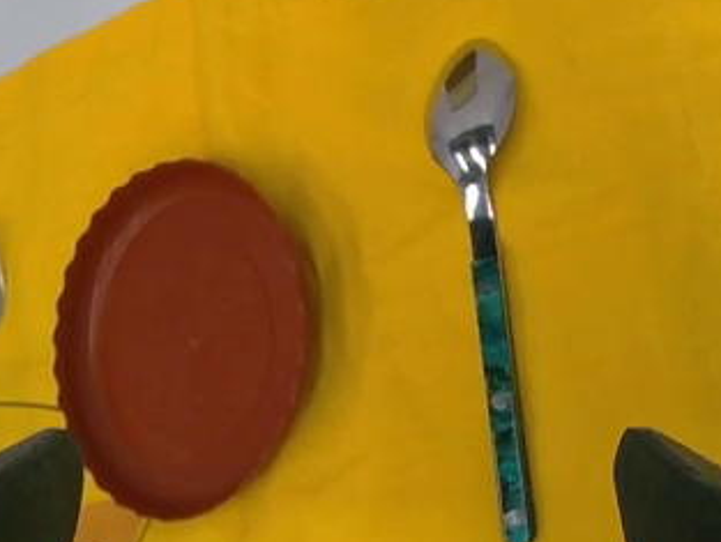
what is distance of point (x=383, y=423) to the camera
In this image, the depth of point (x=383, y=423) is roughly 39.1 cm.
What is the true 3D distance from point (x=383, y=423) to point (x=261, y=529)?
Between point (x=383, y=423) and point (x=261, y=529), the distance is 8.3 cm.
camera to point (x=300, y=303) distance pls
The scene depth at point (x=300, y=303) is 41.2 cm.
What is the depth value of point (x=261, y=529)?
The range from the camera to point (x=261, y=529) is 41.8 cm.
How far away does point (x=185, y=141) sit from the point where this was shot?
The camera sees point (x=185, y=141) at a depth of 47.6 cm.
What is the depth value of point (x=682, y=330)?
In camera coordinates, point (x=682, y=330) has a depth of 33.0 cm.
